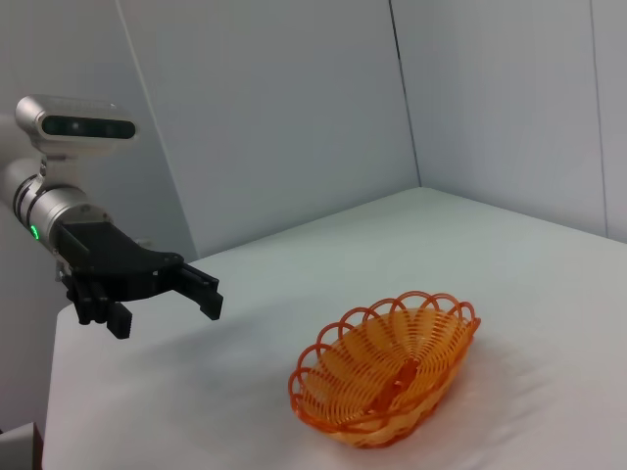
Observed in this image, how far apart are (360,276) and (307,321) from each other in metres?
0.110

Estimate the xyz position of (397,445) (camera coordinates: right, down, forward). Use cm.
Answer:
(5.4, 14.5, 41.6)

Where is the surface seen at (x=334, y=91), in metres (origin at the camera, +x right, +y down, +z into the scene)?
(0.023, -0.229, 0.935)

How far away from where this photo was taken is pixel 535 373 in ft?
1.498

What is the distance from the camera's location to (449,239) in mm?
755

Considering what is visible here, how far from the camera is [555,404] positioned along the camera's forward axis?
16.49 inches

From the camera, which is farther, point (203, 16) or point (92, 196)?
point (92, 196)

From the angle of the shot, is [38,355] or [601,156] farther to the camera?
[38,355]

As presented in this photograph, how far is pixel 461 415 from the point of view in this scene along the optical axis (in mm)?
430

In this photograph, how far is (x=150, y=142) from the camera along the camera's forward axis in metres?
1.147

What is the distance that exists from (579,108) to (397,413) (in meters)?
0.436

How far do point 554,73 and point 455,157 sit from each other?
25.3cm

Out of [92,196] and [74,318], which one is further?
[92,196]

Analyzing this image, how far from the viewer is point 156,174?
1.167m

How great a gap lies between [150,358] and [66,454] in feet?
0.480

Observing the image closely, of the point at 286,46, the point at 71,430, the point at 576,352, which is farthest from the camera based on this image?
the point at 286,46

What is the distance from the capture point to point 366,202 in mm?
1005

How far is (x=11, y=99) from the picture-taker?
1.056 m

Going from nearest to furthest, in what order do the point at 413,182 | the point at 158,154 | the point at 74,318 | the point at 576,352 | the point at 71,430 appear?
1. the point at 576,352
2. the point at 71,430
3. the point at 74,318
4. the point at 413,182
5. the point at 158,154

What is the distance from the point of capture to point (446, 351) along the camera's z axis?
478 mm

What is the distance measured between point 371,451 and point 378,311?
0.207m

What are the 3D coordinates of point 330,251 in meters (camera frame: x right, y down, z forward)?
(0.015, 0.020, 0.818)

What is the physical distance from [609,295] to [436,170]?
0.464 m
